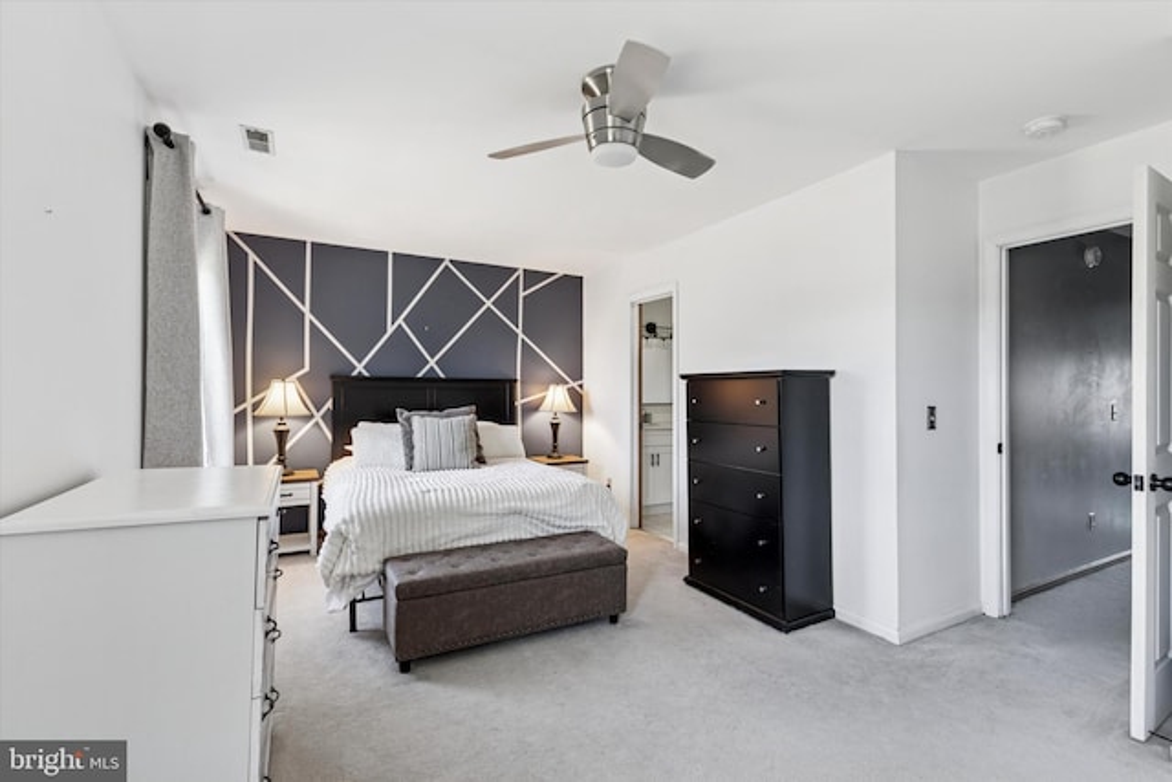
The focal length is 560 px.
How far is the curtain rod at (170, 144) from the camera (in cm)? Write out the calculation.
Edges: (157, 122), (211, 214)
Real span ≈ 42.7 cm
Span in pixels = √((211 − 157)² + (214 − 122)²) = 107 px
Distance = focal length × real span ÷ span in pixels = 560 × 42.7 ÷ 107 = 223.5 cm
